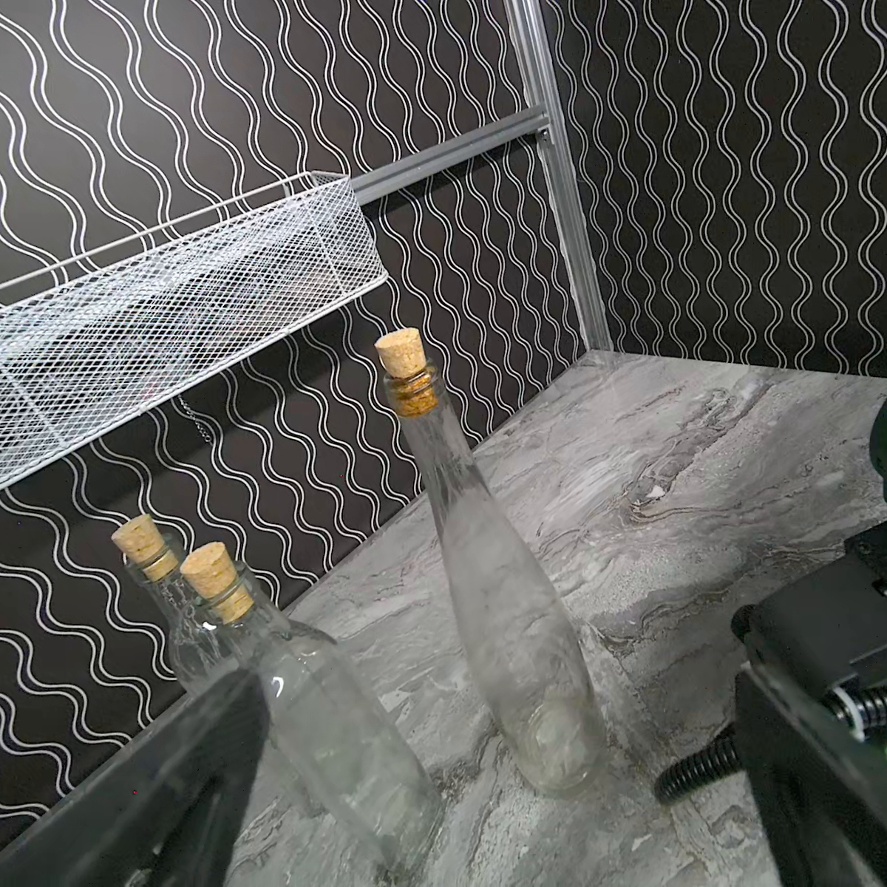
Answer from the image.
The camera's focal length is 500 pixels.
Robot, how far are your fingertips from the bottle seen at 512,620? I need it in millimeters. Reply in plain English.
About 209 millimeters from the bottle seen at 512,620.
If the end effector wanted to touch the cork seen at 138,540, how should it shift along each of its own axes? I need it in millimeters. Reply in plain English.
Using the gripper's own axes, the move from the fingertips to the cork seen at 138,540 is 226 millimeters to the left, 113 millimeters down and 180 millimeters forward.
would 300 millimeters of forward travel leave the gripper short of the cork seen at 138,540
No.
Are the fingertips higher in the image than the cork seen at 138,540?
No.
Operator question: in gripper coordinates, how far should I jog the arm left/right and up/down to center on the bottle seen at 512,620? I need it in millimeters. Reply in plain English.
Move 5 millimeters to the right and 145 millimeters down.
